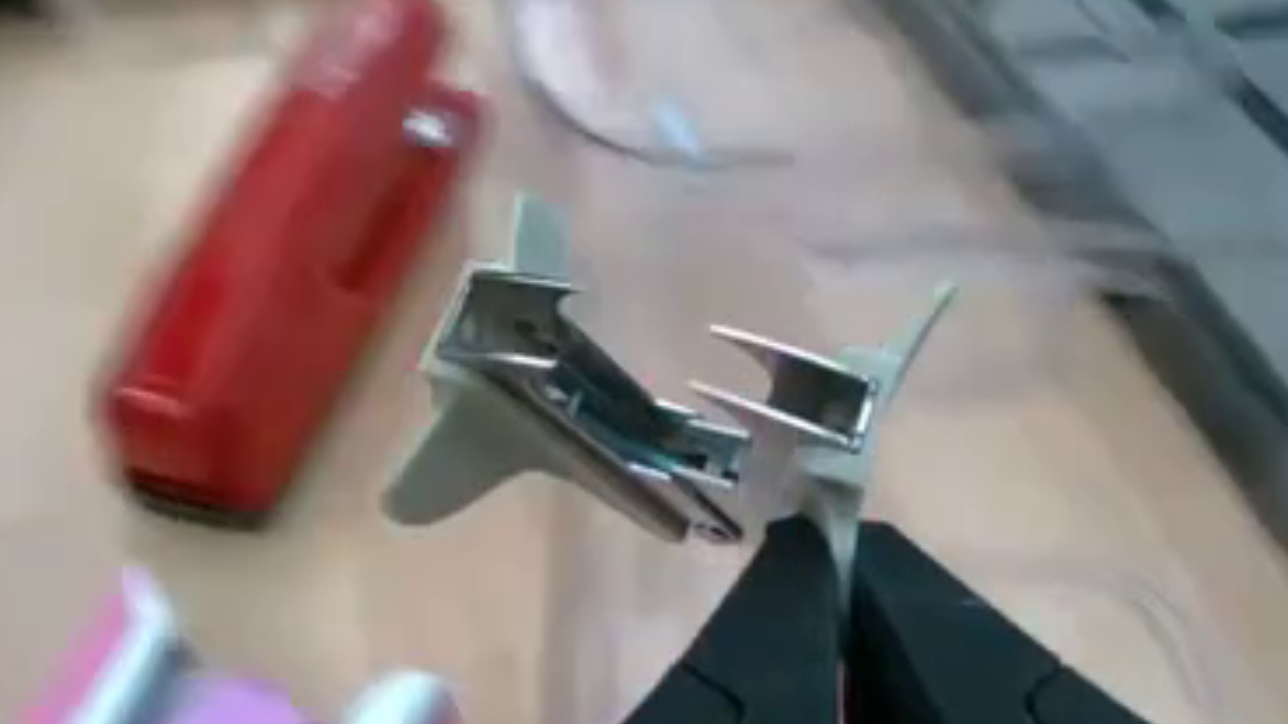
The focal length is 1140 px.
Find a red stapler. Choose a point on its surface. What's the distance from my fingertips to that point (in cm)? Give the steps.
Where the fingertips would meet: pixel (843, 573), depth: about 10.9 cm
Red stapler: pixel (267, 309), depth: about 27.5 cm
Forward = object depth - fingertip depth = 27.5 - 10.9 = 16.6 cm
Right of the fingertips: about -12.4 cm
Down from the fingertips: about -3.6 cm
Total distance = sqrt(forward^2 + right^2 + down^2) = sqrt(16.6^2 + (-12.4)^2 + (-3.6)^2) = 21.0 cm
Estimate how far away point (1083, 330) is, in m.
0.354
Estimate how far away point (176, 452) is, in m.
0.264
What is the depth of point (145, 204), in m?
0.356
